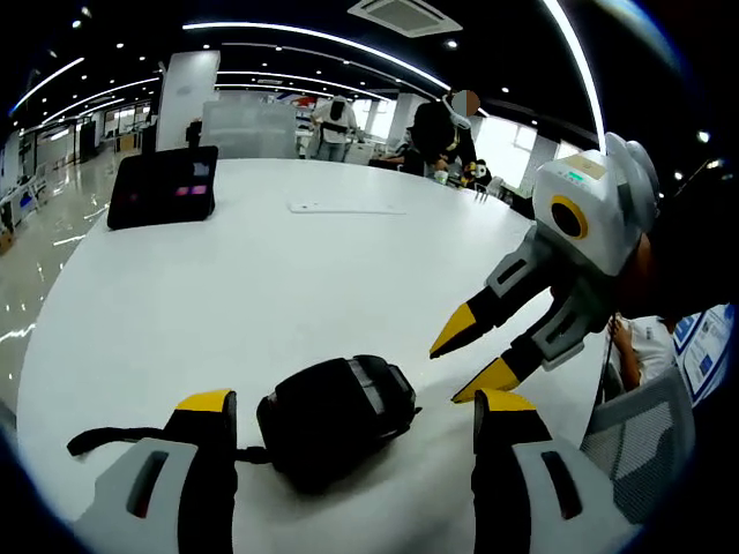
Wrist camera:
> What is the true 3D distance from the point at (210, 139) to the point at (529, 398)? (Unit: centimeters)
Close to 122.9cm.
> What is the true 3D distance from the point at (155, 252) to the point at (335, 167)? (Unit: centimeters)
Close to 83.7cm.
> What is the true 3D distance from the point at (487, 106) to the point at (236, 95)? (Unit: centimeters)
Close to 627.0cm.
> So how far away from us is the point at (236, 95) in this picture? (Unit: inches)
The depth is 161.1in.
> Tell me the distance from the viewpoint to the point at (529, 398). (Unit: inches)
It's 8.2in away.
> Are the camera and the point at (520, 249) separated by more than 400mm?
no
